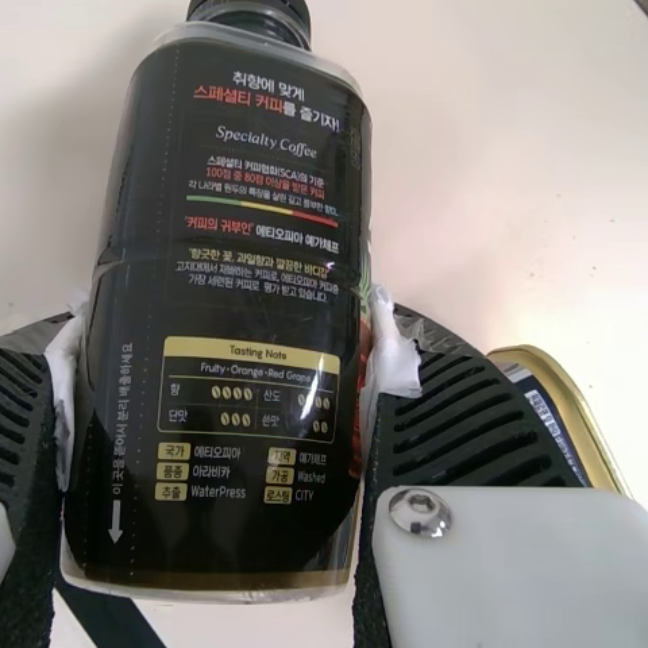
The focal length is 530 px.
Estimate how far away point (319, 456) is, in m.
0.092
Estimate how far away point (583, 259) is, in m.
0.210
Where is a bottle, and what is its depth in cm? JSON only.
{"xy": [215, 473], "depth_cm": 8.6}
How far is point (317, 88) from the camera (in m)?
0.104
